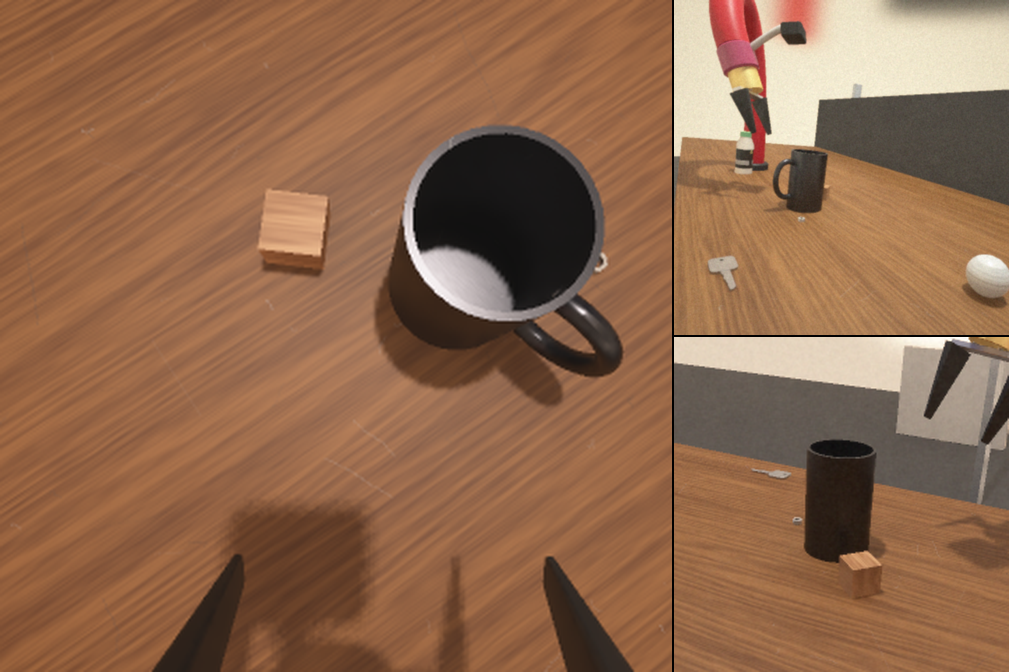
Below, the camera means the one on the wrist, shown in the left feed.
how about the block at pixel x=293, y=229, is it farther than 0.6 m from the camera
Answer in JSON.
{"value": false}
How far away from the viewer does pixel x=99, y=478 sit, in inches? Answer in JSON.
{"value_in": 12.1}
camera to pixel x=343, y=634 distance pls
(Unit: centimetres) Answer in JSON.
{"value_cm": 29.5}
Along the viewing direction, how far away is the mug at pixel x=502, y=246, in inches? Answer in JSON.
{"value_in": 12.1}
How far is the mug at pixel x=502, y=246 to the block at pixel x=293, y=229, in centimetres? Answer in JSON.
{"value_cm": 10.3}
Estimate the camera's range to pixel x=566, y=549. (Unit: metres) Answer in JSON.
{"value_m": 0.295}
